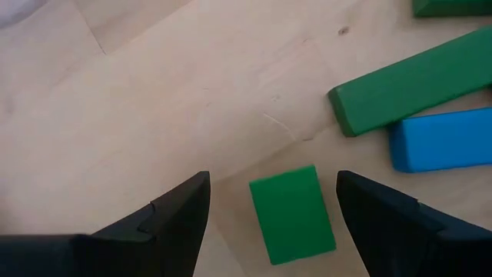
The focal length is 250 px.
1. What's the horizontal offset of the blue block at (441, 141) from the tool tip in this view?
right: 75 mm
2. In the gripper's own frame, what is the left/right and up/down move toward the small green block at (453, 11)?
right: 86 mm, up: 73 mm
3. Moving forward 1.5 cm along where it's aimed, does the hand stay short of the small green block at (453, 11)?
yep
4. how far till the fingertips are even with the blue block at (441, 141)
5 mm
